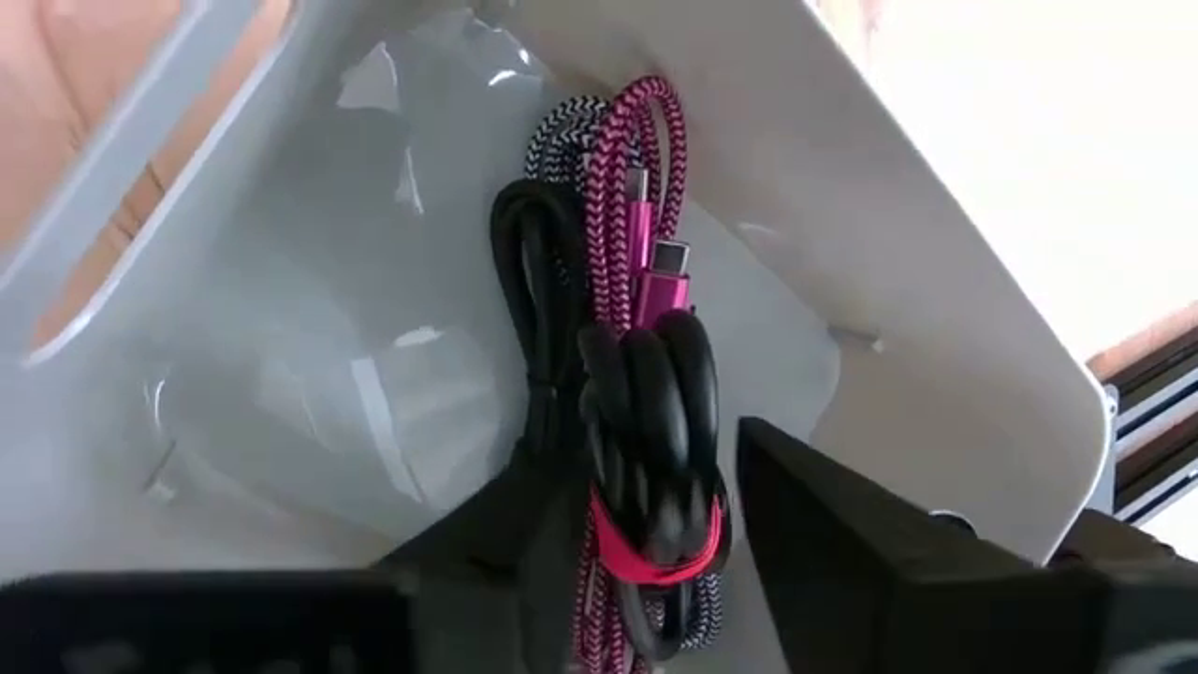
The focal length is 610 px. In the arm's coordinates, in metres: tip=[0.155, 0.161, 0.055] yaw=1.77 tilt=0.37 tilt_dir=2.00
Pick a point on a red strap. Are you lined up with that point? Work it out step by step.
Red strap: at (629, 568)
Spot straight below the gripper: (667, 440)
Offset right in the picture ≈ -0.008 m
Offset up in the picture ≈ -0.022 m
Picture right, in the arm's axes = (cos(yaw), sin(yaw)) = (cos(1.77), sin(1.77)) = (-0.198, 0.980)
Picture up, in the arm's axes = (-sin(yaw), cos(yaw)) = (-0.980, -0.198)
Move = offset right × picture right + offset up × picture up = -0.008 × (-0.198, 0.980) + (-0.022) × (-0.980, -0.198) = (0.023, -0.003) m
Goal = tip + move = (0.155, 0.161) + (0.023, -0.003) = (0.178, 0.158) m
Distance to move = √(0.023² + (-0.003)²) = 0.023 m
Lined up (within 0.02 m)? 0.023 ≥ 0.02, so no
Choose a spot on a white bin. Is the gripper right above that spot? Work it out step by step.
White bin: at (264, 412)
Spot straight below the gripper: (667, 440)
Offset right in the picture ≈ -0.077 m
Offset up in the picture ≈ -0.011 m, after correcting for the viewing angle (in raw pixels, the point is above the landing spot)
Picture right, in the arm's axes = (cos(yaw), sin(yaw)) = (cos(1.77), sin(1.77)) = (-0.198, 0.980)
Picture up, in the arm's axes = (-sin(yaw), cos(yaw)) = (-0.980, -0.198)
Move = offset right × picture right + offset up × picture up = -0.077 × (-0.198, 0.980) + (-0.011) × (-0.980, -0.198) = (0.026, -0.073) m
Goal = tip + move = (0.155, 0.161) + (0.026, -0.073) = (0.181, 0.088) m
Distance to move = √(0.026² + (-0.073)²) = 0.077 m
Lined up (within 0.02 m)? 0.077 ≥ 0.02, so no
